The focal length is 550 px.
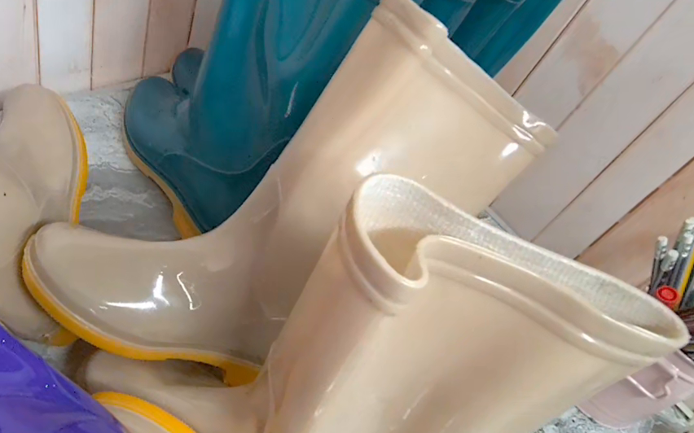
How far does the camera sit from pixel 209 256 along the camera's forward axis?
0.356m

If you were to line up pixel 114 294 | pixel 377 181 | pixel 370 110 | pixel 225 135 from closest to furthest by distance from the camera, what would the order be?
pixel 377 181
pixel 370 110
pixel 114 294
pixel 225 135

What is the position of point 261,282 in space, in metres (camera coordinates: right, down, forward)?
(-0.058, 0.041, 0.353)

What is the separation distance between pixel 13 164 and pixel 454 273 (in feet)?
1.015

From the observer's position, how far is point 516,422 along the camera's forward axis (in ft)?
0.911

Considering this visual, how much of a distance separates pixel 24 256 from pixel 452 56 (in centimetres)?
27.8

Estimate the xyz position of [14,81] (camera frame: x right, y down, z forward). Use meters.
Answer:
(-0.353, -0.136, 0.522)

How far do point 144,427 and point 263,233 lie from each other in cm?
13.1

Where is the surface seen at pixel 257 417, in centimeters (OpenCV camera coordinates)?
(-5.3, 11.0, 31.1)

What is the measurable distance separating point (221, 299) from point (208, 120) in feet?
0.567

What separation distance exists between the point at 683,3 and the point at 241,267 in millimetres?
531

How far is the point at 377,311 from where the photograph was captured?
0.778 ft

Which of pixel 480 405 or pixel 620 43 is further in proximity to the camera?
pixel 620 43

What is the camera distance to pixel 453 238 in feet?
0.798

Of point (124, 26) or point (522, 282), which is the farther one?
point (124, 26)

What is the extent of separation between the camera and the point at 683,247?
0.537 meters

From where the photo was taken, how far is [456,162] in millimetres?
330

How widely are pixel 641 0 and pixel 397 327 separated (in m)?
0.553

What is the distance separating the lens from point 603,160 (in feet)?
2.388

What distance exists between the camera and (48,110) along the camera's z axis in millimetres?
418

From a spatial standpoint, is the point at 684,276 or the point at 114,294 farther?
the point at 684,276

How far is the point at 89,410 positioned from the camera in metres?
0.230

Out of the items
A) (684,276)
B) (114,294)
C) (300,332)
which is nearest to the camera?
(300,332)
